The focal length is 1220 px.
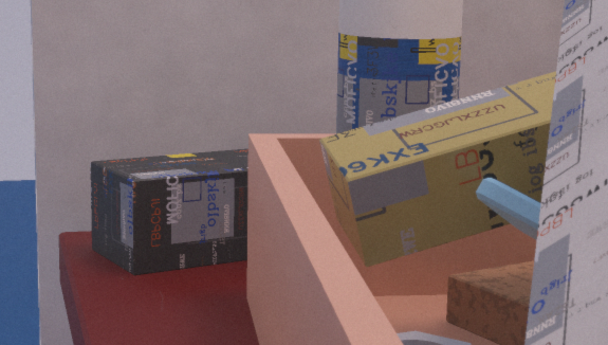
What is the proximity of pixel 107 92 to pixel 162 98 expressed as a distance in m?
0.03

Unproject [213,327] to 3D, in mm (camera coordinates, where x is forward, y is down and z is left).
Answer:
(512, 65, 38)

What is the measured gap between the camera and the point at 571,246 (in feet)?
0.87

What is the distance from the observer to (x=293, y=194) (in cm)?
41.8

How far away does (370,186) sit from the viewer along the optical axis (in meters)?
0.44

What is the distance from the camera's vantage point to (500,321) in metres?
0.48

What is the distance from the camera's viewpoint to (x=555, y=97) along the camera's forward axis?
32.5 cm

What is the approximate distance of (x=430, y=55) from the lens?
574 millimetres

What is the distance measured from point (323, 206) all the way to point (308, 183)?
0.01 metres

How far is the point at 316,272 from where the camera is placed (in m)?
0.32

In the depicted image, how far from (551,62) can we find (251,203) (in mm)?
295

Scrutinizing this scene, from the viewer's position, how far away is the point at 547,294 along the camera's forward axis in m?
0.26

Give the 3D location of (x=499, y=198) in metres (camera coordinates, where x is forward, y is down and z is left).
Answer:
(0.403, 0.009, -0.065)

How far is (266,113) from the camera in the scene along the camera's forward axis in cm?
71.3

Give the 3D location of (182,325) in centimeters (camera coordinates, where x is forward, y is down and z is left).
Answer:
(51.4, 6.4, 5.1)

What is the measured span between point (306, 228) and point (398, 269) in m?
0.18
